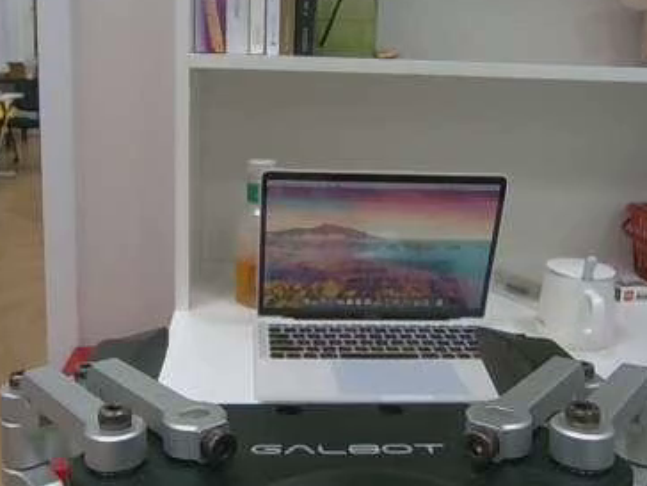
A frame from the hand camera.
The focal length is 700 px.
point (123, 315) range from camera:
1.21 meters
far object point (7, 123) vs point (359, 2):
point (7, 123)
point (550, 2) to point (267, 40) depth separation:
0.21 meters
point (342, 335) z distance from camera:
0.88 meters
point (550, 2) to point (342, 335) straight line:
0.66 meters
real distance point (7, 123) to point (359, 2):
5.33 meters
3D dist point (267, 40) to point (137, 47):
0.28 meters
point (137, 47) distance to camera:
1.09 meters
